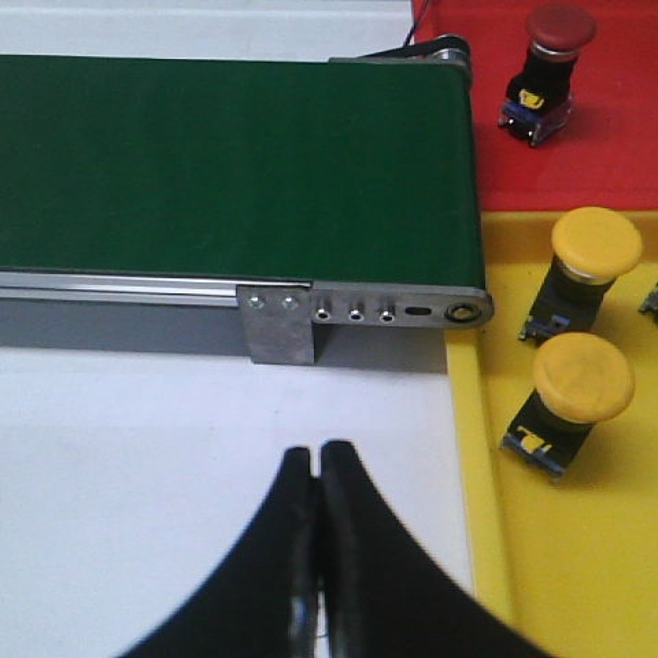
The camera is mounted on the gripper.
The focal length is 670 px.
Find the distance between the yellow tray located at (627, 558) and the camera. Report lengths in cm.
29.5
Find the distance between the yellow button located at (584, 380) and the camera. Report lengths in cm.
26.1
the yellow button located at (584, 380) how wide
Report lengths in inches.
1.4
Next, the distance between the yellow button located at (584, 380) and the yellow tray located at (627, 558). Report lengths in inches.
3.7
